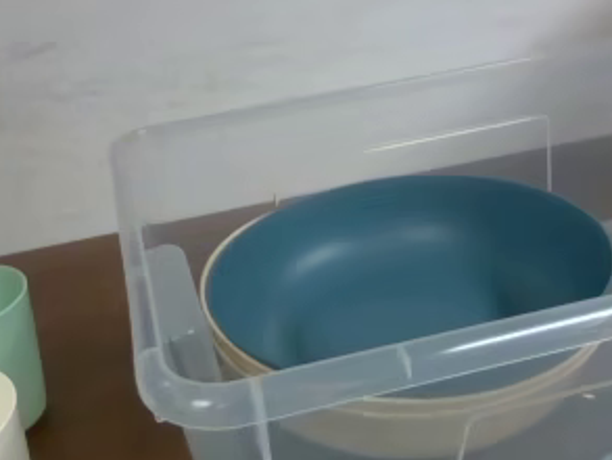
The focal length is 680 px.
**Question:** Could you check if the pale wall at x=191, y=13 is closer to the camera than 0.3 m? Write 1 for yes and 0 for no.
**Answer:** 0

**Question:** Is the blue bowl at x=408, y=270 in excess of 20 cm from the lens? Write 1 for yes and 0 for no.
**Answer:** 1

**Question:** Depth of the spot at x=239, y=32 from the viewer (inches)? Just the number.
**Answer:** 23.2

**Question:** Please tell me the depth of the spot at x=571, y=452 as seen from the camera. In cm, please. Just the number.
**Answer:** 24.9

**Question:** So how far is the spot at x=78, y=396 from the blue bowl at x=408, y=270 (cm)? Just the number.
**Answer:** 22.2

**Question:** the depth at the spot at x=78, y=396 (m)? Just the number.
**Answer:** 0.406

